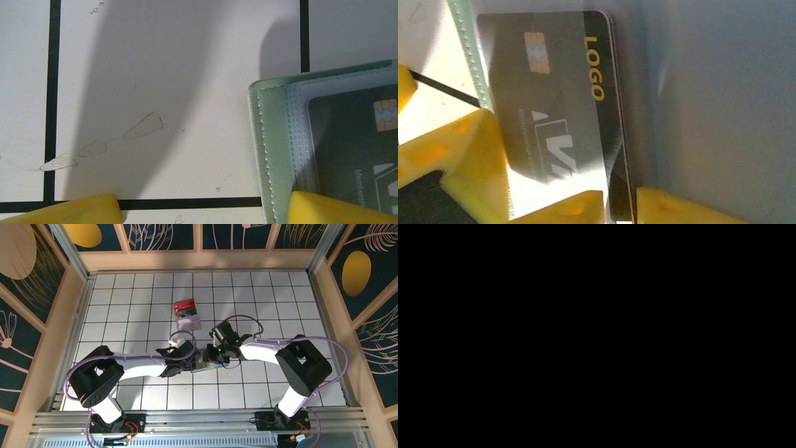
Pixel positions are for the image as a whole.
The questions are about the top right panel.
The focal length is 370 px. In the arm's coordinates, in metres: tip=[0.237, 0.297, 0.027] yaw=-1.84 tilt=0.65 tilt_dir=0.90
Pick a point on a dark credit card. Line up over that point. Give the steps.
Dark credit card: pixel (556, 97)
Going straight down, the gripper lands at: (626, 201)
Error right in the picture ~ -0.021 m
Error up in the picture ~ 0.025 m
Picture right, in the arm's axes = (cos(yaw), sin(yaw)) = (cos(-1.84), sin(-1.84)) = (-0.266, -0.964)
Picture up, in the arm's axes = (-sin(yaw), cos(yaw)) = (0.964, -0.266)
Move = error right * picture right + error up * picture up = -0.021 * (-0.266, -0.964) + 0.025 * (0.964, -0.266) = (0.030, 0.014) m
Goal = tip + move = (0.237, 0.297) + (0.030, 0.014) = (0.267, 0.311) m
Length of the move = sqrt(0.030**2 + 0.014**2) = 0.033 m
Lined up already (within 0.02 m)? 0.033 >= 0.02, so no
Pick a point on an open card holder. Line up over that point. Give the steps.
Open card holder: pixel (760, 106)
Going straight down, the gripper lands at: (626, 201)
Error right in the picture ~ 0.031 m
Error up in the picture ~ 0.030 m
Picture right, in the arm's axes = (cos(yaw), sin(yaw)) = (cos(-1.84), sin(-1.84)) = (-0.266, -0.964)
Picture up, in the arm's axes = (-sin(yaw), cos(yaw)) = (0.964, -0.266)
Move = error right * picture right + error up * picture up = 0.031 * (-0.266, -0.964) + 0.030 * (0.964, -0.266) = (0.021, -0.038) m
Goal = tip + move = (0.237, 0.297) + (0.021, -0.038) = (0.258, 0.259) m
Length of the move = sqrt(0.021**2 + (-0.038)**2) = 0.043 m
Lined up already (within 0.02 m)? 0.043 >= 0.02, so no
